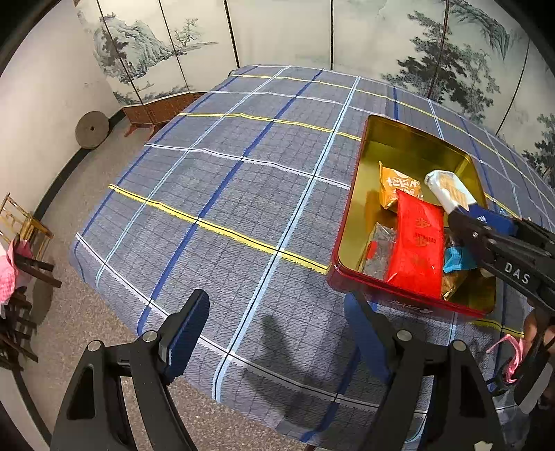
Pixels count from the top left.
what is distance between pixel column 204, row 80 and pixel column 432, row 96
Measure in centimetres. Leave out the unit.
=> 130.4
Pixel column 214, row 328 is how far from the camera in centimetres? Leave out the unit.
=> 17.8
Find which of pixel column 288, row 143 and pixel column 432, row 96 lies farther from the camera.
=> pixel column 432, row 96
